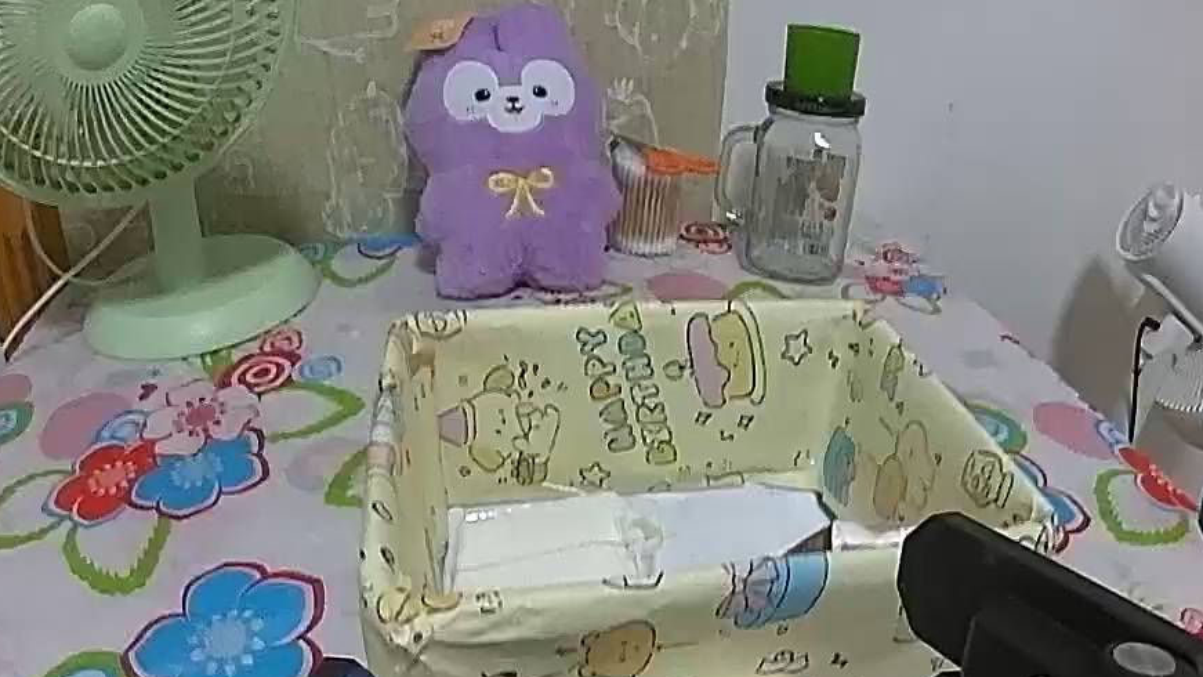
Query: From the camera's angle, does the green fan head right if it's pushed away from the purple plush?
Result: no
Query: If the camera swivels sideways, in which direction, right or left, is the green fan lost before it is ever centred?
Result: right
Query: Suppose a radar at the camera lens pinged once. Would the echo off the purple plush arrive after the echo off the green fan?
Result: yes
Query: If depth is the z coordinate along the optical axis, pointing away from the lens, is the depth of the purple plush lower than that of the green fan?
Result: no
